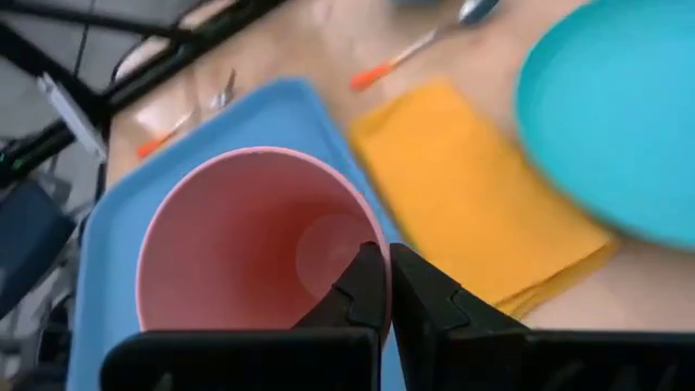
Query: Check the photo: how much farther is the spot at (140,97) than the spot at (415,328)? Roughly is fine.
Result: 21in
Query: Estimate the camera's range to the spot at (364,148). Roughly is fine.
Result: 14in
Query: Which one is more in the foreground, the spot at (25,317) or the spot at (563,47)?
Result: The spot at (563,47)
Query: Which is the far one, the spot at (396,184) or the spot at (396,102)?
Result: The spot at (396,102)
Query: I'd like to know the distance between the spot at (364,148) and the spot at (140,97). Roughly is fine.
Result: 19in
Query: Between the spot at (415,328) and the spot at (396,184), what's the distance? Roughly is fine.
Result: 10in
